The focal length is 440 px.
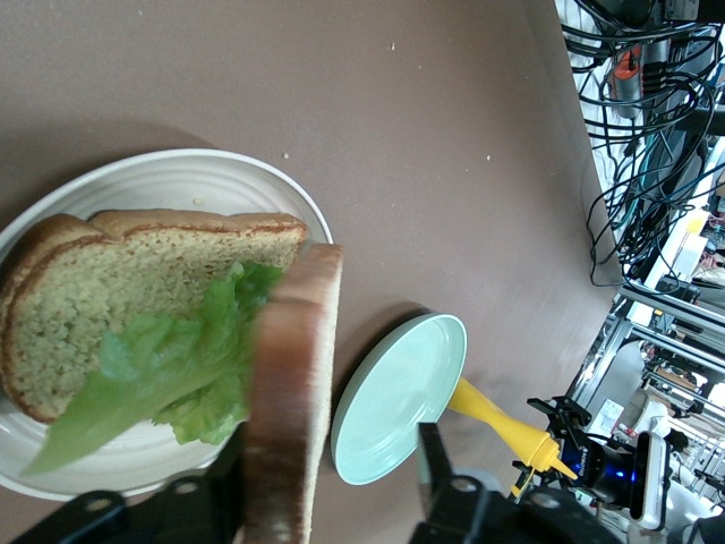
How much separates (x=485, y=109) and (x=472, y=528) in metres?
0.370

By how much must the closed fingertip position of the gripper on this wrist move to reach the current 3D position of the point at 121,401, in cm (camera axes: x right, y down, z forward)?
(-8.9, -1.2, 1.2)

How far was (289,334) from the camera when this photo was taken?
10.1 centimetres

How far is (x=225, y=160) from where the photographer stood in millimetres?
210

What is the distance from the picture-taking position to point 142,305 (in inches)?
8.24

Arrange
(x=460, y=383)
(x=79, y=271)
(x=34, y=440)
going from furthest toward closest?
(x=460, y=383) > (x=34, y=440) > (x=79, y=271)

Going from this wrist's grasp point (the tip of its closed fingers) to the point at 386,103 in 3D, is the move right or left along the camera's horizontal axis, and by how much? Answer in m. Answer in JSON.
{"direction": "right", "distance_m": 0.024}

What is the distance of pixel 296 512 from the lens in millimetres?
109

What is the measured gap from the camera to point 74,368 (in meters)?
0.197

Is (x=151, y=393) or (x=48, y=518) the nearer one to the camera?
(x=48, y=518)

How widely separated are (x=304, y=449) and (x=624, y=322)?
196.0 centimetres

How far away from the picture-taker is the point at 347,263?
33.9 centimetres

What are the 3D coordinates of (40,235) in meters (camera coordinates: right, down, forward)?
(-0.127, -0.016, 0.169)

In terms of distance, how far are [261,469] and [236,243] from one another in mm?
149

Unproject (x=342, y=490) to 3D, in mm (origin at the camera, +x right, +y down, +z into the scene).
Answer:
(-27, 236, 484)

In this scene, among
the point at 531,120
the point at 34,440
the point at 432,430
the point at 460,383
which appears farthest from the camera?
the point at 460,383

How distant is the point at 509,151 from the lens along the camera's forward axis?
450 millimetres

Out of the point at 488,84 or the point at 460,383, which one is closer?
the point at 488,84

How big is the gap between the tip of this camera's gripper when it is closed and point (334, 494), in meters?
0.358

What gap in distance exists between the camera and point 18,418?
0.199 metres

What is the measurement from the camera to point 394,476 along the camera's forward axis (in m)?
0.577

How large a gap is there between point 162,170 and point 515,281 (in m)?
0.514

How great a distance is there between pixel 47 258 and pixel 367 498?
48.2 centimetres

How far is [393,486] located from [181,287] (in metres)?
0.477

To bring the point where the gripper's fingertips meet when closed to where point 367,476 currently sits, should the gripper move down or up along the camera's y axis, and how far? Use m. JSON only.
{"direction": "down", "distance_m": 0.152}

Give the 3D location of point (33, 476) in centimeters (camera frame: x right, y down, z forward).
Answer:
(-15.9, 9.5, 20.8)
